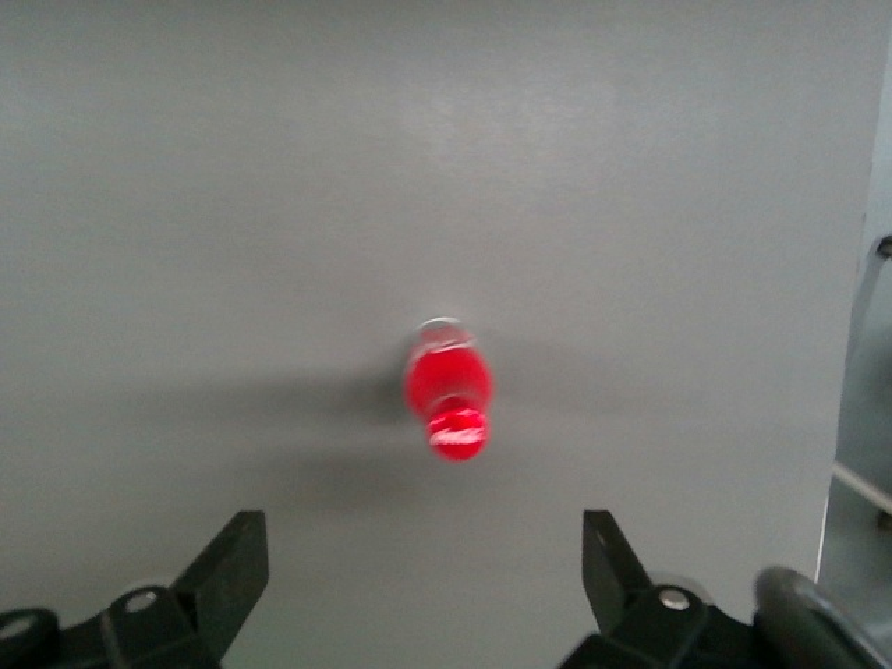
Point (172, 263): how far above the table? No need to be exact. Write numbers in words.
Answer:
Zero centimetres.
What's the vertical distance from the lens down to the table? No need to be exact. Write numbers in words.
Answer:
Forty-two centimetres.
